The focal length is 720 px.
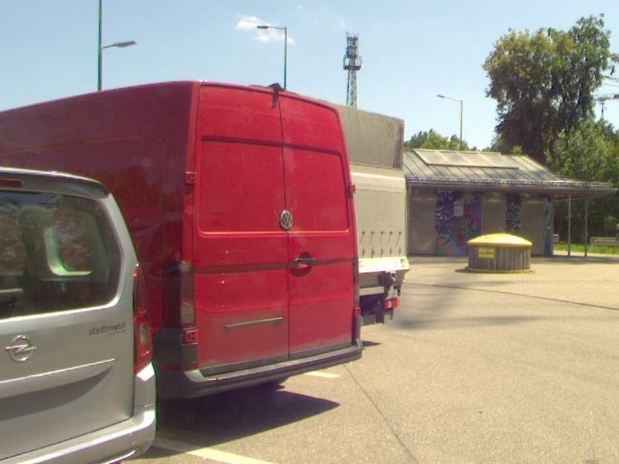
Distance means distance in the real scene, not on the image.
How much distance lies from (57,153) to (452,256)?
74.4 feet

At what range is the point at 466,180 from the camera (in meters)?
27.6

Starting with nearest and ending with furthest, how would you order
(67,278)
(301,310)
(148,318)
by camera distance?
1. (67,278)
2. (148,318)
3. (301,310)

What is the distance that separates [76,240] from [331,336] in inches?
103

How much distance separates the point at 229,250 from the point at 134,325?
1304 millimetres

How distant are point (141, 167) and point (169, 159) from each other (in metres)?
0.31

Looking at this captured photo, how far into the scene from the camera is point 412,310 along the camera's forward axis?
13.1 meters

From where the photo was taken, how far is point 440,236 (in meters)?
29.0

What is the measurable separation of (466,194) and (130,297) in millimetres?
26168

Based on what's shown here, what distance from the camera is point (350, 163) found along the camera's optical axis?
6.34 metres

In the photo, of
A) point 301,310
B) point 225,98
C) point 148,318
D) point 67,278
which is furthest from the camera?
point 301,310

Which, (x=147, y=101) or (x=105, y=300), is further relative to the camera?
(x=147, y=101)

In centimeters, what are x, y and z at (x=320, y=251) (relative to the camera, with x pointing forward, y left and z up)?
(585, -10, -15)

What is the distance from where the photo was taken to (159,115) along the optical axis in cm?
531

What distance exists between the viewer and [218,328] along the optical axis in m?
5.11

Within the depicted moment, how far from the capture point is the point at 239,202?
532 cm

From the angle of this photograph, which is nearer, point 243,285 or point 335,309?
point 243,285

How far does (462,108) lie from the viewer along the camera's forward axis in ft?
203

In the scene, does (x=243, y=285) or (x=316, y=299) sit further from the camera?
(x=316, y=299)

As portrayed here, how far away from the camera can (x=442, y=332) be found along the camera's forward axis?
10.4 meters

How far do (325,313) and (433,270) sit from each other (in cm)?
1613

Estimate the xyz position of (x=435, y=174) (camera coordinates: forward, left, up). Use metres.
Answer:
(28.36, -5.03, 2.22)

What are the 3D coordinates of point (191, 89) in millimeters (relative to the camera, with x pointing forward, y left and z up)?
(5161, 809, 954)
